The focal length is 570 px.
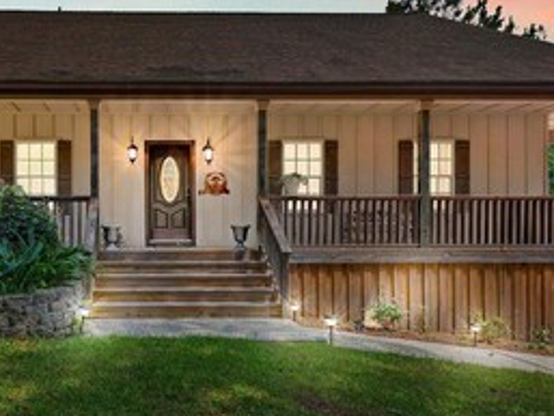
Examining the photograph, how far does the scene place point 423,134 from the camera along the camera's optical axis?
10428 mm

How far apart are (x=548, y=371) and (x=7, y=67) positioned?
28.8 ft

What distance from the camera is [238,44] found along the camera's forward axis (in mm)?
11854

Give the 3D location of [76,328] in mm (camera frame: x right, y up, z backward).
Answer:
(-2502, -1503, -6680)

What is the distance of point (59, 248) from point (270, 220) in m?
3.38

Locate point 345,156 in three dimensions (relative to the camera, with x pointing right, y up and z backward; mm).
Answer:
(1225, 1024, -12233)

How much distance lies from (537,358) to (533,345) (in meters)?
1.50

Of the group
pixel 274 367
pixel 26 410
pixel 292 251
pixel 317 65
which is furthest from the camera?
pixel 317 65

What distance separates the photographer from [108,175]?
10951mm

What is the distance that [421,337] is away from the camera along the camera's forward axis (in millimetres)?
8559

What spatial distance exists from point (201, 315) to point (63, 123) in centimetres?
529

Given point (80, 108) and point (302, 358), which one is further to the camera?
point (80, 108)

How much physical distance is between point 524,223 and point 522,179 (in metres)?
2.65

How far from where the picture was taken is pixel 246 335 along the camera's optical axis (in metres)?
7.06

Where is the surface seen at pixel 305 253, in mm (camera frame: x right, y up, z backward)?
(340, -731, -9411)

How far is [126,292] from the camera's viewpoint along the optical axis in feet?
26.5

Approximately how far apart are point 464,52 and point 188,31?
5462 mm

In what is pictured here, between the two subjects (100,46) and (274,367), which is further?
(100,46)

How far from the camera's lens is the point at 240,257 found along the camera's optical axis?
31.6 feet

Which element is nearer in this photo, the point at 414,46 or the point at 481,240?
the point at 481,240

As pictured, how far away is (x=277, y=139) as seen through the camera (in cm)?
1177

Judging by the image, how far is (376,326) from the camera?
9294mm

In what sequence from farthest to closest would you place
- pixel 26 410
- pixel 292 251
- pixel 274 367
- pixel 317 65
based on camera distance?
pixel 317 65
pixel 292 251
pixel 274 367
pixel 26 410
